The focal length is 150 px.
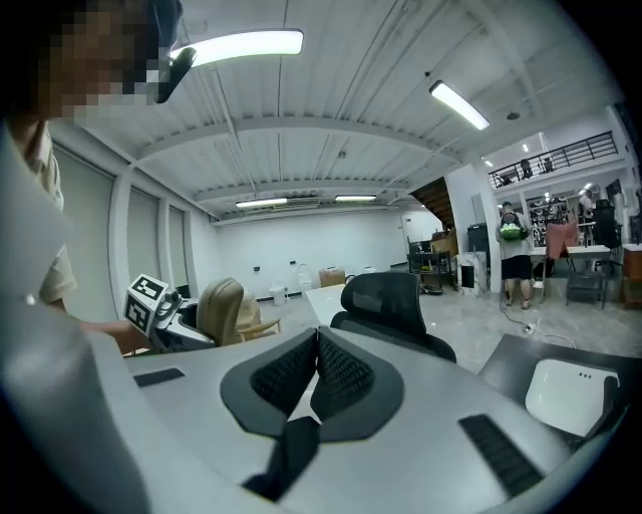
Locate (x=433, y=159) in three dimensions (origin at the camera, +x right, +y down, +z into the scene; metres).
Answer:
(2.462, -2.098, 2.511)

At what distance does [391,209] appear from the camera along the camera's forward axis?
17.369ft

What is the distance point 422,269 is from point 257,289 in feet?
16.030

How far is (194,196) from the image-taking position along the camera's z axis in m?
2.650

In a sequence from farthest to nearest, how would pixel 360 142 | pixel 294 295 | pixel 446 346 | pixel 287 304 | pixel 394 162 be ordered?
pixel 294 295 → pixel 287 304 → pixel 394 162 → pixel 360 142 → pixel 446 346

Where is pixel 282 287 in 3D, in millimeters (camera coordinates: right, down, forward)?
(-1086, 912, 4215)

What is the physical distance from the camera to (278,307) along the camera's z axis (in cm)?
384.9

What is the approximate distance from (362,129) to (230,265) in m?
4.796

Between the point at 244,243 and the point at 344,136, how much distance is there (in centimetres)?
400.5

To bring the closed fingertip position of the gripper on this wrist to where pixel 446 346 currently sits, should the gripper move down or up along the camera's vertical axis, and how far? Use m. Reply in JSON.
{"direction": "down", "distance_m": 0.179}

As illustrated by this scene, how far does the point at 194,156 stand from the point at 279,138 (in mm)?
1341

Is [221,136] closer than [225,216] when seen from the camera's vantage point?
Yes

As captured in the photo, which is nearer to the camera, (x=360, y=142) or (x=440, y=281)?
(x=360, y=142)

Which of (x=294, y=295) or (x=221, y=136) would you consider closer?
(x=221, y=136)

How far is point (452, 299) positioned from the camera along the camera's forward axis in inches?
91.06

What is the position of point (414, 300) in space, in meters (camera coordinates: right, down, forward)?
(0.250, 0.119, 0.356)

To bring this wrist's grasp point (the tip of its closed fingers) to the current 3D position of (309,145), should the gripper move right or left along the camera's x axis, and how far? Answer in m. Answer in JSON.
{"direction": "left", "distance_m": 0.168}

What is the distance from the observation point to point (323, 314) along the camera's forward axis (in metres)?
1.562

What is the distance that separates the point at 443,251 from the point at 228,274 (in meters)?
6.003

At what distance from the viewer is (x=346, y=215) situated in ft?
16.472

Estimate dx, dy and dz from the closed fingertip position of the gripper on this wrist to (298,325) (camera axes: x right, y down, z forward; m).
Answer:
(-0.410, 1.276, 2.609)

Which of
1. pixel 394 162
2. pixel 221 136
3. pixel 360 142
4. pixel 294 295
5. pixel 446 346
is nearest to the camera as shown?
pixel 446 346

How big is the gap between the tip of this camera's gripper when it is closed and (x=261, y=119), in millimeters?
2237

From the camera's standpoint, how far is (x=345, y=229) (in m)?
5.003

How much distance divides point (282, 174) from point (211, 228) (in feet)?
9.092

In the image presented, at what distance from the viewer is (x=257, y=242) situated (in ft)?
14.923

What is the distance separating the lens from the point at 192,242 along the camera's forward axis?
110.83 inches
